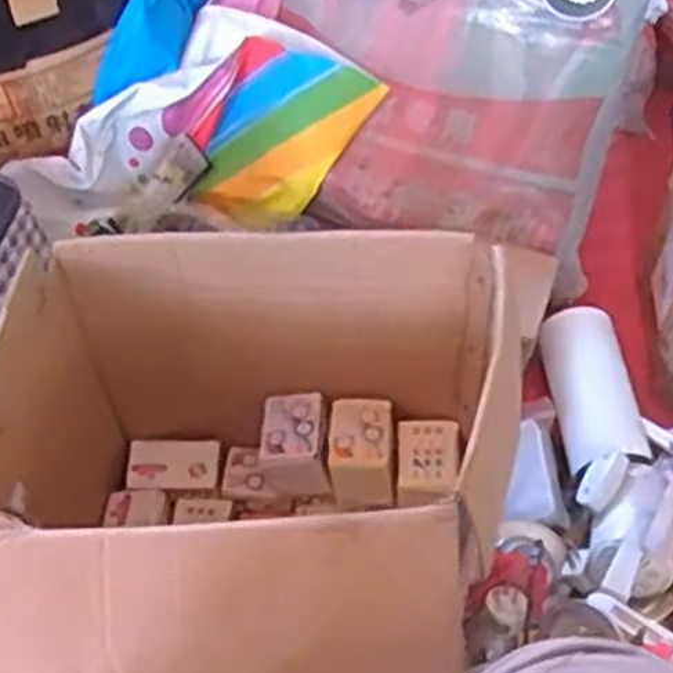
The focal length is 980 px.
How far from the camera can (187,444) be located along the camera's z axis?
0.896 m

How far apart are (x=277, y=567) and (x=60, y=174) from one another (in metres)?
0.646

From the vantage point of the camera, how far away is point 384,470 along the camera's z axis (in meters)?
0.797

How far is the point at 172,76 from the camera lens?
3.561 feet

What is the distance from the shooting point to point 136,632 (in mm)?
539

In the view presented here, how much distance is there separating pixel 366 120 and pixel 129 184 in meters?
0.278

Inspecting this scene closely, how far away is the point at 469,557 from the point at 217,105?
67.2cm

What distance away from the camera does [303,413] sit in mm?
848

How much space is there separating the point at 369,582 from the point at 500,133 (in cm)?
61.4

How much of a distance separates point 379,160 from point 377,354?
34.2 centimetres

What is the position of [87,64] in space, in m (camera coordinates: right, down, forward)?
(-0.263, -0.288, 1.029)

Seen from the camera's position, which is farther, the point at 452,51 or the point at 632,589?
the point at 452,51

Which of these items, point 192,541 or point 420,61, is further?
point 420,61

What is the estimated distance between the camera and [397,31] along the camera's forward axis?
1.123 m

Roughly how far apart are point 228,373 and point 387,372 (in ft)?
0.437

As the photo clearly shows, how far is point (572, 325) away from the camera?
1.024 m

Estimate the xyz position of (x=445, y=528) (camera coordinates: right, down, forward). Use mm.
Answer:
(61, 108, 553)

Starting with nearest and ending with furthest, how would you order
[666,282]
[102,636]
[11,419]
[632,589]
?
[102,636], [11,419], [632,589], [666,282]

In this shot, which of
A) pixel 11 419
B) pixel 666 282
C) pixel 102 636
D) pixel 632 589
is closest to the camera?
pixel 102 636

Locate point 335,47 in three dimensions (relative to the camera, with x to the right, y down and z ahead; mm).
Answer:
(-2, -337, 1153)

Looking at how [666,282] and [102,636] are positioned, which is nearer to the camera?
[102,636]

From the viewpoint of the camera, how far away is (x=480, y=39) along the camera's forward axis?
1.080 m

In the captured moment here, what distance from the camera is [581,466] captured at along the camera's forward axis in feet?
3.126
